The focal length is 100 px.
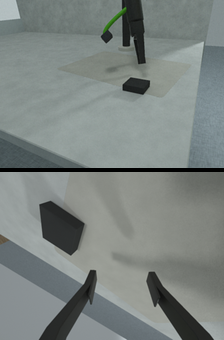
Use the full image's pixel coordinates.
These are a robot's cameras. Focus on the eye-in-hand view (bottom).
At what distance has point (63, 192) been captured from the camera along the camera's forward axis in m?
0.133

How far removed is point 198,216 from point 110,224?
9.3 cm

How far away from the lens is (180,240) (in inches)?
4.57

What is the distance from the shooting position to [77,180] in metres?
0.117

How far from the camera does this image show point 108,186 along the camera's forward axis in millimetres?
109

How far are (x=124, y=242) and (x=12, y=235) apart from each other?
11.77 inches

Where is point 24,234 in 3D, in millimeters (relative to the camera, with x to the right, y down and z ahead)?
(-200, -50, 235)

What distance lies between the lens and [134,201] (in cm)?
10.9

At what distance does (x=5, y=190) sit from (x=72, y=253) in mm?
149

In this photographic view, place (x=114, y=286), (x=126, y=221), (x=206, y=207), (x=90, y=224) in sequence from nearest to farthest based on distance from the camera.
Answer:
(x=206, y=207), (x=126, y=221), (x=90, y=224), (x=114, y=286)

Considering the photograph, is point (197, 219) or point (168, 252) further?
point (168, 252)

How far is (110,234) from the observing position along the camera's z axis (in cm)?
14.7

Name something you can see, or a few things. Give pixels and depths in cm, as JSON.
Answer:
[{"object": "box", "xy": [60, 227], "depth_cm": 14.5}]

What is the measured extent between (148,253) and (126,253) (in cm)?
3.1

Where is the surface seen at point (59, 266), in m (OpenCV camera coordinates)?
(-0.140, 0.027, 0.273)

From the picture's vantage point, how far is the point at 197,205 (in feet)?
0.301

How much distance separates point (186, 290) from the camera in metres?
0.159
